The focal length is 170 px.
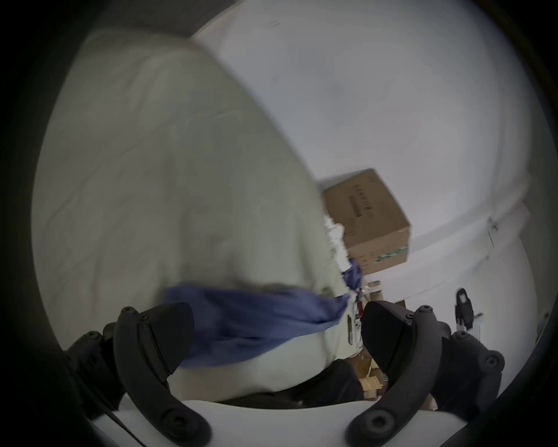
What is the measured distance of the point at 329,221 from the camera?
98.7 centimetres

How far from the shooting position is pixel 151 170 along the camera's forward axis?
15.3 centimetres

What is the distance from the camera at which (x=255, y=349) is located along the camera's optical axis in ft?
0.602

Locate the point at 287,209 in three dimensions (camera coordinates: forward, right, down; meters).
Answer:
(0.482, 0.024, -0.043)

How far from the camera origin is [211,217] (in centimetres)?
22.0

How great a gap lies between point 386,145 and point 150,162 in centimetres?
138.9

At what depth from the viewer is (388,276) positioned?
2034mm

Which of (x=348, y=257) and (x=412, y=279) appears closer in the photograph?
(x=348, y=257)

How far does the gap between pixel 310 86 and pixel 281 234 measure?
3.099 feet

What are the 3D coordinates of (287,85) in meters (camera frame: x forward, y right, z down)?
(0.760, 0.050, -0.826)

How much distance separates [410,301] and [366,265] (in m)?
2.516

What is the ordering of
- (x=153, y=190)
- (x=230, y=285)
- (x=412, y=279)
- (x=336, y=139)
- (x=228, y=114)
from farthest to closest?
1. (x=412, y=279)
2. (x=336, y=139)
3. (x=228, y=114)
4. (x=230, y=285)
5. (x=153, y=190)

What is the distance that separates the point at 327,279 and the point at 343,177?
95.3 cm

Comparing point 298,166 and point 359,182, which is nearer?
point 298,166

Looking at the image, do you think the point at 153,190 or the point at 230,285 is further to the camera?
the point at 230,285

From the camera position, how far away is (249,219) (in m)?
0.300

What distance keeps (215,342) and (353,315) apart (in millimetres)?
938

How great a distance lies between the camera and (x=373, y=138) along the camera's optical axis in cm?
97.4

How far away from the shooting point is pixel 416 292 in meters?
2.289

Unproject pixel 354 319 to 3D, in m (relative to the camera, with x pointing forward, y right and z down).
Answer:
(0.806, 0.442, 0.566)

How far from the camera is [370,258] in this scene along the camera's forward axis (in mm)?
1026

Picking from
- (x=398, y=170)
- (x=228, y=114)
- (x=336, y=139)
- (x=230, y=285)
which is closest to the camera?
(x=230, y=285)

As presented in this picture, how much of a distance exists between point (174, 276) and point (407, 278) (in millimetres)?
2994
